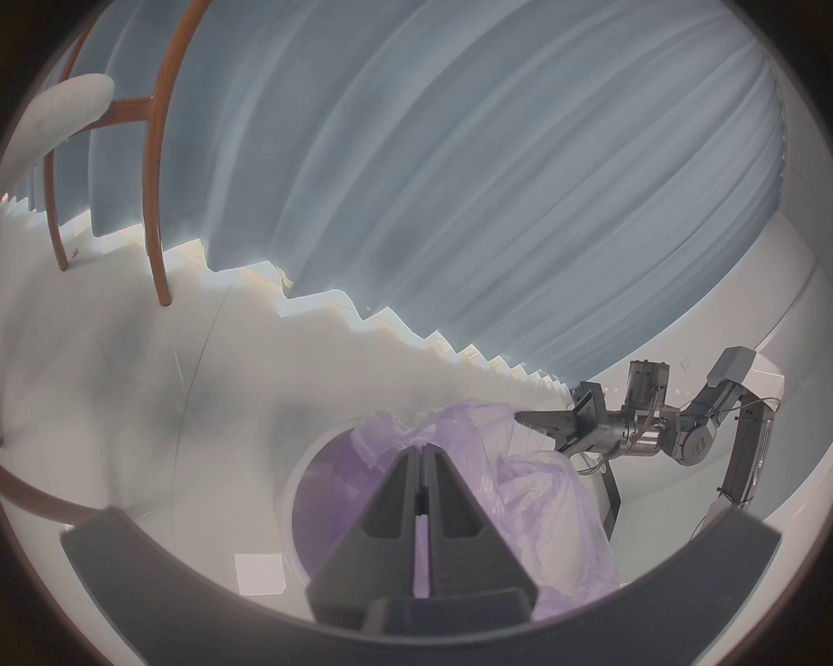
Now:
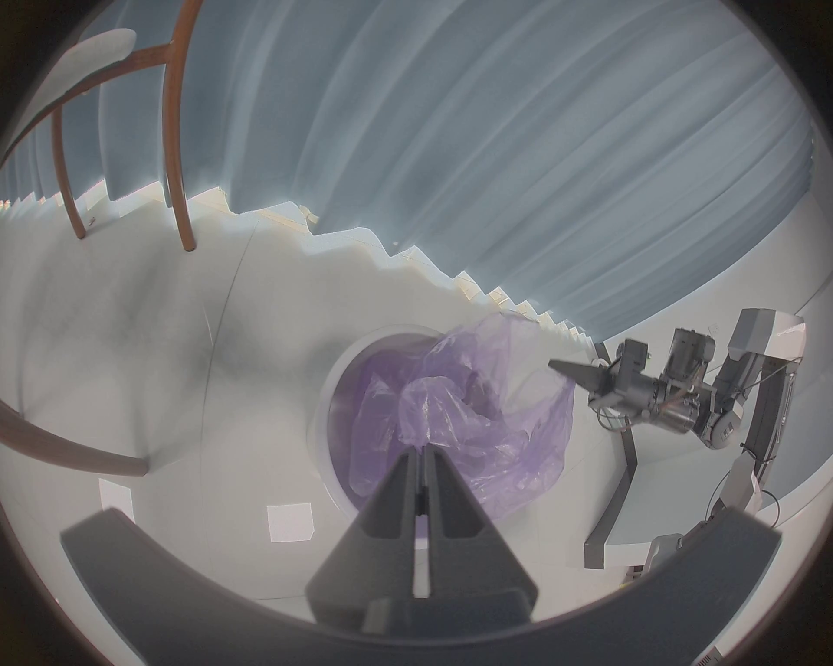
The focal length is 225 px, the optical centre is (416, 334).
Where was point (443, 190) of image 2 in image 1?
[414, 261]
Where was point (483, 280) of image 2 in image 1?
[455, 339]
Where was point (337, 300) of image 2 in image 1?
[308, 364]
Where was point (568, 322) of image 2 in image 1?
[541, 371]
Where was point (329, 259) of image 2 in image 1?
[303, 321]
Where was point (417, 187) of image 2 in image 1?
[389, 256]
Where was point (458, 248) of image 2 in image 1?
[430, 311]
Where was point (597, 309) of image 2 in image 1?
[569, 358]
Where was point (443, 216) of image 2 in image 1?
[416, 281]
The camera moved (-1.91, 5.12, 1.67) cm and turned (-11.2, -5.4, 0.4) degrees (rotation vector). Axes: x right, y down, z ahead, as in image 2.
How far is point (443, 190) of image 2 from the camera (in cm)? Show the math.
In image 1: (414, 261)
Lens distortion: too large to triangulate
Depth by eye ≈ 42.6 cm
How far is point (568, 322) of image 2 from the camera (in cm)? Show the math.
In image 1: (541, 371)
Lens distortion: too large to triangulate
Depth by eye ≈ 117.1 cm
